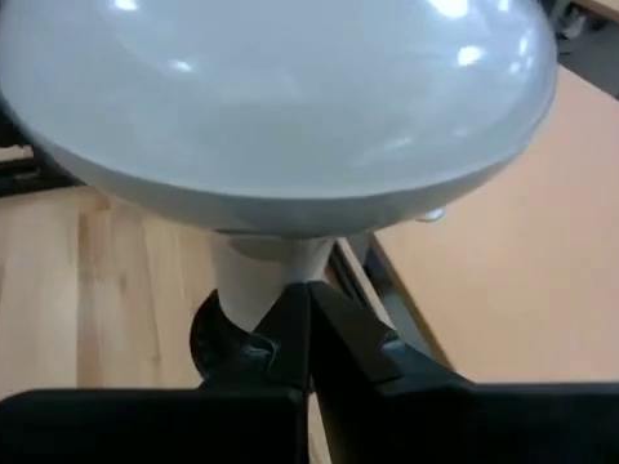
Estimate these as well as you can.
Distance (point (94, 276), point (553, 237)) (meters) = 0.68
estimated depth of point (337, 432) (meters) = 0.08
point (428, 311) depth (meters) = 0.56
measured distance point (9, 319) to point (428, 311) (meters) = 0.53
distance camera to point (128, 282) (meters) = 0.54
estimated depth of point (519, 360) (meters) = 0.52
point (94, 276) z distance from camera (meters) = 0.54
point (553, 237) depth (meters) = 0.67
